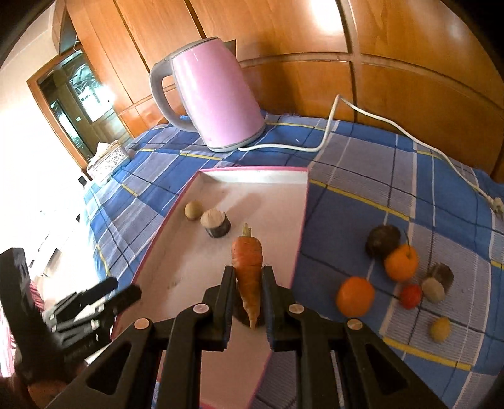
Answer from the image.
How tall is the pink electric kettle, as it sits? about 220mm
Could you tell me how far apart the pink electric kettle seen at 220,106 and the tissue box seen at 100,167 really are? about 534mm
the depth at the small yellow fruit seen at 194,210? about 271mm
